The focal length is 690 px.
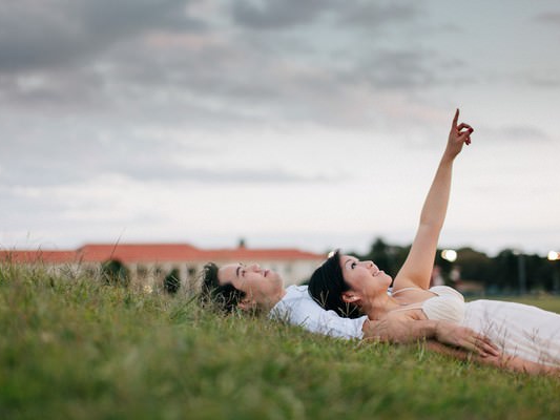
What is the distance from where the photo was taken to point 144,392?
297cm

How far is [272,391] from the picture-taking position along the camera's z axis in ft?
10.9

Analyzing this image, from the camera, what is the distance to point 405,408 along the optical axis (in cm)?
347

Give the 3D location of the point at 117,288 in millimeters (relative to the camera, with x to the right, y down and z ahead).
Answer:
(-1538, 739, 6468)

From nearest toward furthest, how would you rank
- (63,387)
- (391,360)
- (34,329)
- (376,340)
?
(63,387)
(34,329)
(391,360)
(376,340)

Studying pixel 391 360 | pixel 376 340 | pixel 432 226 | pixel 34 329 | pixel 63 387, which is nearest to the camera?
pixel 63 387

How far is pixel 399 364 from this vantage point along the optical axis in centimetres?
475

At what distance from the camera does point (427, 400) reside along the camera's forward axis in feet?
12.0

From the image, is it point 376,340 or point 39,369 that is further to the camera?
point 376,340

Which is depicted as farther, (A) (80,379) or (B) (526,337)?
(B) (526,337)

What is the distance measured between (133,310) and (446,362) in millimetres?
2483

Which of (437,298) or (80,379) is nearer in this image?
(80,379)

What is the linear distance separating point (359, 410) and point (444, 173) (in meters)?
4.42

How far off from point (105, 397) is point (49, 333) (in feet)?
2.85

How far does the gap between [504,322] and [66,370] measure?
445cm

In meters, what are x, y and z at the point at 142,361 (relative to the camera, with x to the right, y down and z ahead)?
(-0.64, 0.71, 3.19)

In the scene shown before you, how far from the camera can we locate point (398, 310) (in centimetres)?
633

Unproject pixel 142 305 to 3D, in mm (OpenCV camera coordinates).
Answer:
(-1139, 787, 5670)

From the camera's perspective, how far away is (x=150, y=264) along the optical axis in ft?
27.2

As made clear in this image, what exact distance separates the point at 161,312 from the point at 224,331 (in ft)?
2.76

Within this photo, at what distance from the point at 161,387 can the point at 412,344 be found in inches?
127

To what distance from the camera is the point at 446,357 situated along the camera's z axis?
5695 mm

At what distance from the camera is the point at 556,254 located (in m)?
13.2
